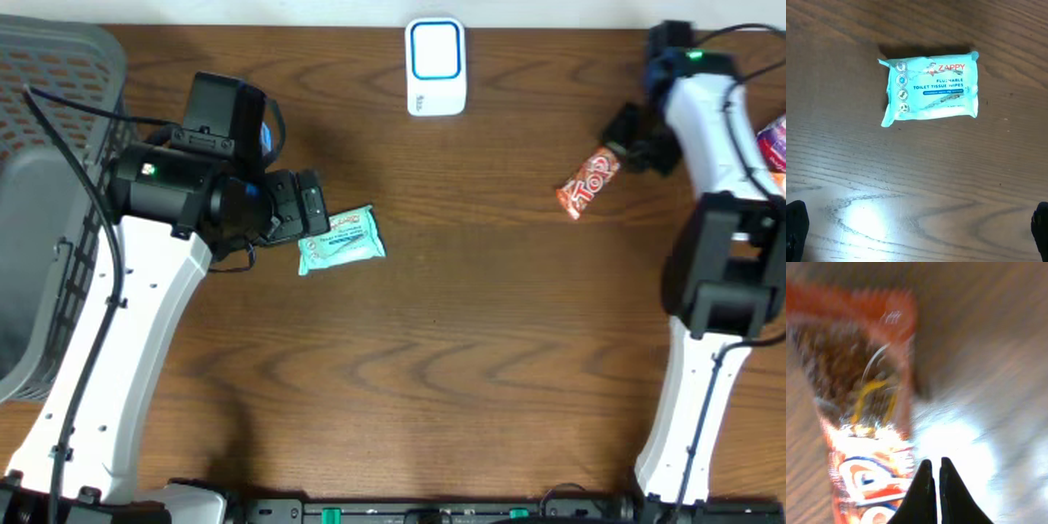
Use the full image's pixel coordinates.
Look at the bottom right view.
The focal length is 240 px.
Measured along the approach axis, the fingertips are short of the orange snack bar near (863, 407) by 1.5 cm.
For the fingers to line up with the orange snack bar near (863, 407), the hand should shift 2.8 cm left.
